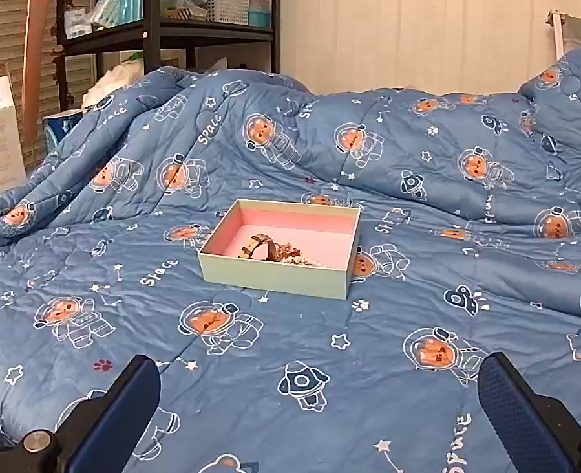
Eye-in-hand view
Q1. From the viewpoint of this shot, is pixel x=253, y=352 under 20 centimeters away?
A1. no

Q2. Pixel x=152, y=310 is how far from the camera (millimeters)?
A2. 466

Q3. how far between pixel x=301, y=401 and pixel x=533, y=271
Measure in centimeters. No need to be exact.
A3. 35

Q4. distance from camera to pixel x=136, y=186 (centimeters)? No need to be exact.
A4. 73

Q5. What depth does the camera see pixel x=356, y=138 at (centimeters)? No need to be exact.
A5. 78

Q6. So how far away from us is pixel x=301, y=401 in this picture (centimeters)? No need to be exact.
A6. 33

